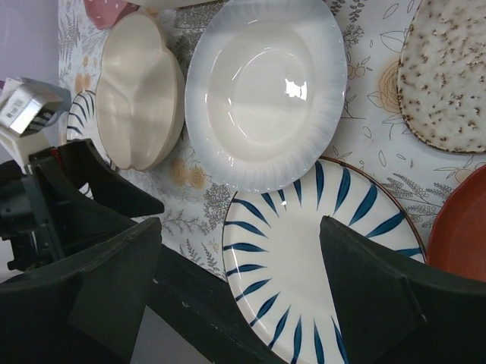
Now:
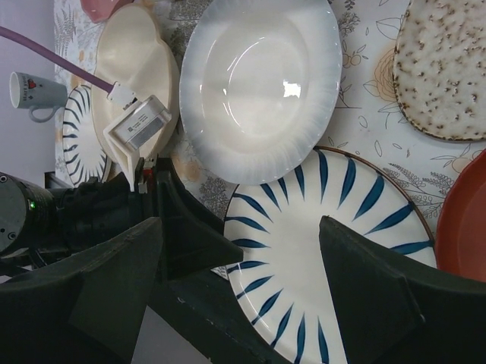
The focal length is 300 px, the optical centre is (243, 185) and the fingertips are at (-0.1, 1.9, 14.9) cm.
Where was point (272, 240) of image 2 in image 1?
[271, 245]
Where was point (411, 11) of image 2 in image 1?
[415, 26]
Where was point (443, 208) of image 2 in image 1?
[438, 216]
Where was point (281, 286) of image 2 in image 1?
[278, 289]
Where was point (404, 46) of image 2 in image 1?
[408, 59]
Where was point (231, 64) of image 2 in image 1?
[236, 73]
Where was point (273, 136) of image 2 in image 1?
[279, 146]
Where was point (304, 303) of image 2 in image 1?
[302, 304]
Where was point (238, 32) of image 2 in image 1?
[243, 42]
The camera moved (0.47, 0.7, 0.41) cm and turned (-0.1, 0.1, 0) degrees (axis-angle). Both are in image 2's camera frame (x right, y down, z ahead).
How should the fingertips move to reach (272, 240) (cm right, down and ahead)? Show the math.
In image 1: (271, 245)
Lens distortion: small
With the camera's turn undone = (271, 245) rotated by (0.1, -0.1, 0) degrees = (270, 244)
Parallax in y = 244 - 240 = 4 px, too small to triangulate
Depth ≈ 29.7 cm
Right of the camera = (x - centre x) × depth / focal length = (272 - 243) × 29.7 / 300 = 2.9 cm
Down from the camera = (y - centre y) × depth / focal length = (240 - 185) × 29.7 / 300 = 5.4 cm
Offset = (right, down, depth) - fingertips = (2.9, 5.4, 29.7) - (-0.1, 1.9, 14.9) = (3.0, 3.5, 14.8) cm
Between the fingers? no
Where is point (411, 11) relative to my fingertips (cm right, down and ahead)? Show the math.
In image 1: (415, 26)
Lens distortion: small
With the camera's turn undone = (415, 26) rotated by (0.1, -0.1, 0) degrees = (414, 25)
Parallax in y = 25 - 11 = 14 px
Pixels from centre = 25 - 185 = -160 px
Depth = (focal length × move down - pixels from centre × move ahead) / parallax = (300 × 0.7 - (-160) × 0.41) / 14 = (210 - (-65.6)) / 14 = 275.6 / 14 = 19.7 cm
Right of the camera ≈ 11.3 cm
Down from the camera ≈ -11.6 cm
Offset = (right, down, depth) - fingertips = (11.3, -11.6, 19.7) - (-0.1, 1.9, 14.9) = (11.4, -13.5, 4.8) cm
Between the fingers? no
